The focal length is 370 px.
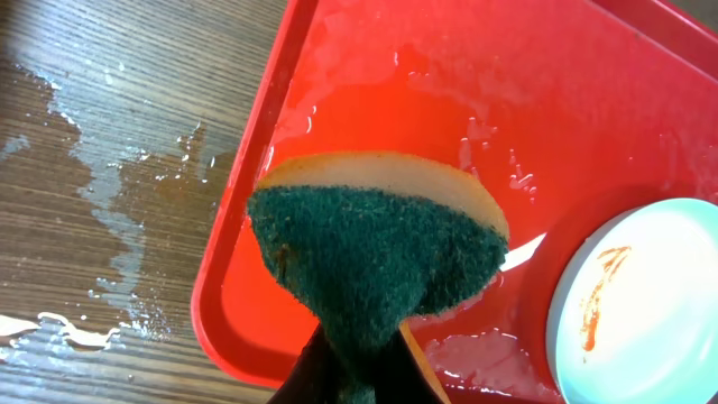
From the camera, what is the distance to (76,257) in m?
0.186

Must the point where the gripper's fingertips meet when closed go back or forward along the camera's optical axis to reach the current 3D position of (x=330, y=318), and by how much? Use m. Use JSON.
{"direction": "back", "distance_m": 0.021}

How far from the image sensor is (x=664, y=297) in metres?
0.287

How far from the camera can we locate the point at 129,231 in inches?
7.49

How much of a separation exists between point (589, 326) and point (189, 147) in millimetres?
301

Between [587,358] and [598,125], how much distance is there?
175mm

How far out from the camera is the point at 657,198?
0.891 feet

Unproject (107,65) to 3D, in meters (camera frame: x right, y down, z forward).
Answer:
(-0.125, -0.068, 0.178)

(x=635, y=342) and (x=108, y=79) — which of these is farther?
(x=635, y=342)

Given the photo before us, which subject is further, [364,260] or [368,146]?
[368,146]

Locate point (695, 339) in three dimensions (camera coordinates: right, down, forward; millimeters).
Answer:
(279, 113, 300)

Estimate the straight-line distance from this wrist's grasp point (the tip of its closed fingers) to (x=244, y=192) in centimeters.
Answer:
12.2

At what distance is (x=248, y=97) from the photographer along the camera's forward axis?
196mm

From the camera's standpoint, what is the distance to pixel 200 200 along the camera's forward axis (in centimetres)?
19.6

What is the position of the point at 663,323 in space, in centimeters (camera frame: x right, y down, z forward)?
(24.5, 9.7, 29.1)

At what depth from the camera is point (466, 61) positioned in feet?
0.722

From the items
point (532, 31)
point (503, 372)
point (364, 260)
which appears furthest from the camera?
point (503, 372)

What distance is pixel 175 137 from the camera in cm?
19.0

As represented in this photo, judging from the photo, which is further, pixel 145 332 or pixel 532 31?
pixel 532 31

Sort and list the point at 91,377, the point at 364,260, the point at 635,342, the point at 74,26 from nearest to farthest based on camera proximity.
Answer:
1. the point at 364,260
2. the point at 74,26
3. the point at 91,377
4. the point at 635,342

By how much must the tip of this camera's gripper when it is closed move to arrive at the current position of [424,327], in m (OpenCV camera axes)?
(0.044, 0.048, 0.144)

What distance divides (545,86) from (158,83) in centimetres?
23.0

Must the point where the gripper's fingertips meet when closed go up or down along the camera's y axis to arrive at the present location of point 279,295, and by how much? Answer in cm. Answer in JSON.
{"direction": "down", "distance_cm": 2.0}

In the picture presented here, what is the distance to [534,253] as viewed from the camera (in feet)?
0.827

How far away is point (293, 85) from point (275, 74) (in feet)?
0.054

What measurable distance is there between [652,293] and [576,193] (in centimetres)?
11.4

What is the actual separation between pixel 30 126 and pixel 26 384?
0.134m
